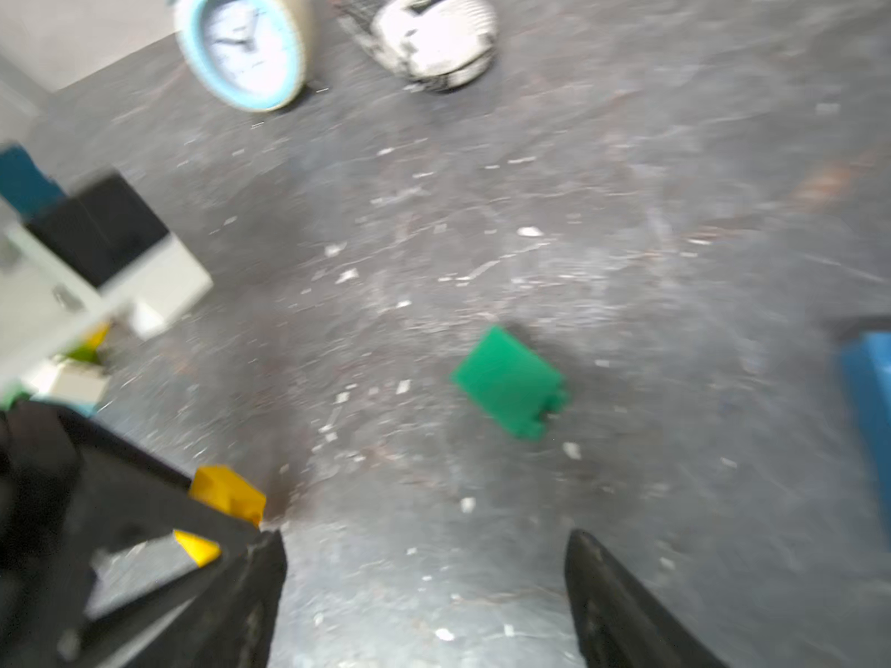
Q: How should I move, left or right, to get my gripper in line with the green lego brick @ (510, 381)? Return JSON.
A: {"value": "right"}
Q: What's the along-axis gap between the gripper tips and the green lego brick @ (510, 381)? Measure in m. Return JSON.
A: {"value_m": 0.075}
